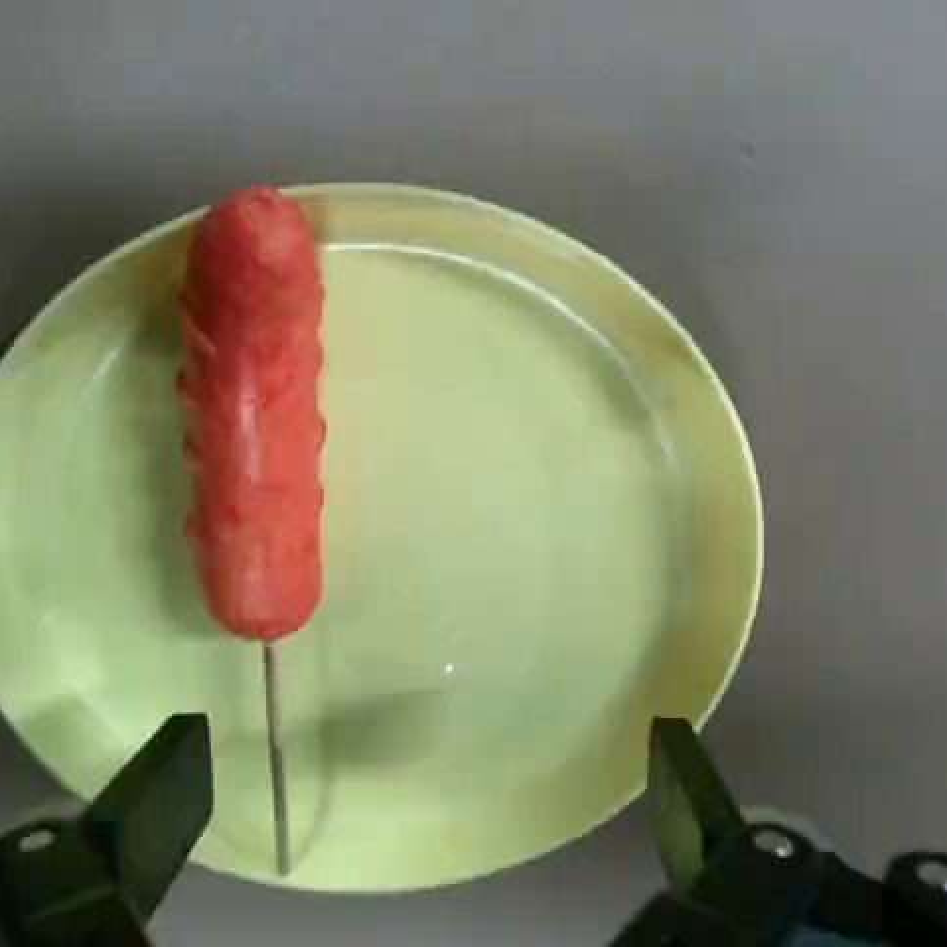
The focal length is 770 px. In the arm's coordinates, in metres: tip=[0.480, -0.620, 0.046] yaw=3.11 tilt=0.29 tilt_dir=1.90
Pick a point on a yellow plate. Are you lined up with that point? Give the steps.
Yellow plate: pixel (492, 592)
Where the gripper would land: (427, 614)
Error right in the image ≈ 0.017 m
Error up in the image ≈ 0.005 m
Image right, in the arm's axes = (cos(yaw), sin(yaw)) = (cos(3.11), sin(3.11)) = (-1.000, 0.032)
Image up, in the arm's axes = (-sin(yaw), cos(yaw)) = (-0.032, -1.000)
Move = error right × image right + error up × image up = 0.017 × (-1.000, 0.032) + 0.005 × (-0.032, -1.000) = (-0.017, -0.004) m
New position = tip + move = (0.480, -0.620) + (-0.017, -0.004) = (0.463, -0.624) m
Length of the move = √((-0.017)² + (-0.004)²) = 0.017 m
Lined up (within 0.02 m)? 0.017 < 0.02, so yes
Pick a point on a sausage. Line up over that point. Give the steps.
Sausage: pixel (255, 413)
Where the gripper would land: (427, 614)
Error right in the image ≈ -0.029 m
Error up in the image ≈ 0.066 m
Image right, in the arm's axes = (cos(yaw), sin(yaw)) = (cos(3.11), sin(3.11)) = (-1.000, 0.032)
Image up, in the arm's axes = (-sin(yaw), cos(yaw)) = (-0.032, -1.000)
Move = error right × image right + error up × image up = -0.029 × (-1.000, 0.032) + 0.066 × (-0.032, -1.000) = (0.027, -0.067) m
New position = tip + move = (0.480, -0.620) + (0.027, -0.067) = (0.507, -0.687) m
Length of the move = √(0.027² + (-0.067)²) = 0.072 m
Lined up before the move (within 0.02 m)? 0.072 ≥ 0.02, so no
